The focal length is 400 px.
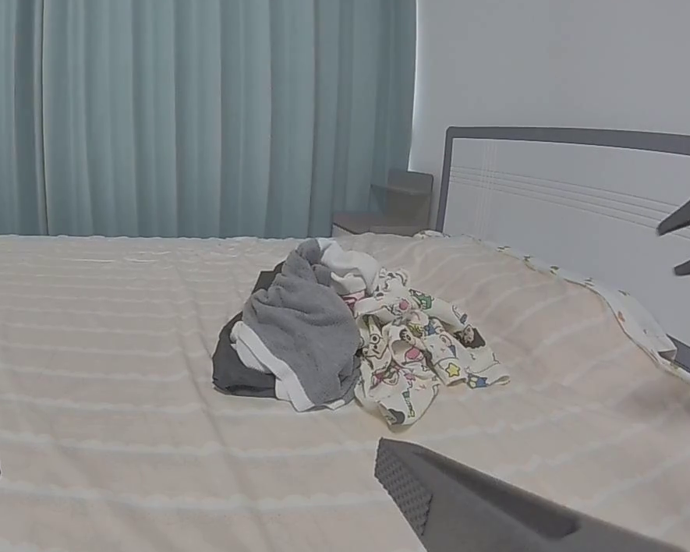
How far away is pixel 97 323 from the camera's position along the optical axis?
2.167ft

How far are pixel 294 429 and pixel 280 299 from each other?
22.5cm

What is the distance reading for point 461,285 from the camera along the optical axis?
0.99 metres

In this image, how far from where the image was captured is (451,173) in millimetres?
1674

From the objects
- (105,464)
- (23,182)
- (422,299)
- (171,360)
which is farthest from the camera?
(23,182)

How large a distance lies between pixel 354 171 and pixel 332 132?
0.743 feet

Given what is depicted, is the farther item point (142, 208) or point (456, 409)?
point (142, 208)

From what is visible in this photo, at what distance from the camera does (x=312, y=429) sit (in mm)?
513

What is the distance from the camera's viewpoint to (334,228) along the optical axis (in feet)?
6.41

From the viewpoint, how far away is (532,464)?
0.50m

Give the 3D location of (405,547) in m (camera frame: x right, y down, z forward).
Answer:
(0.075, 0.256, 0.366)

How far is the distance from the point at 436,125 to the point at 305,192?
651 millimetres

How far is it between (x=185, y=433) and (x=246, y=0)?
5.479ft

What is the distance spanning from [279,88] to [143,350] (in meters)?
1.37

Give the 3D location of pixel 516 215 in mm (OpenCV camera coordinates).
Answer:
(571, -186, 1362)

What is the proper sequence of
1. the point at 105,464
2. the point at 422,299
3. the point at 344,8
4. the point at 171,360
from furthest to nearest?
the point at 344,8, the point at 422,299, the point at 171,360, the point at 105,464

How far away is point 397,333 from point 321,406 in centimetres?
17.1

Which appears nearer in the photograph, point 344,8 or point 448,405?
point 448,405

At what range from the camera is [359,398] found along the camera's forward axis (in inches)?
22.86

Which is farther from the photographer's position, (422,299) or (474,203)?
(474,203)

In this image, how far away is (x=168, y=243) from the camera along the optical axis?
4.176ft

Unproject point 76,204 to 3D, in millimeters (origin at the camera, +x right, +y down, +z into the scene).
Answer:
(-1085, -294, 1386)

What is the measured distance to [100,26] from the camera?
120.8 cm
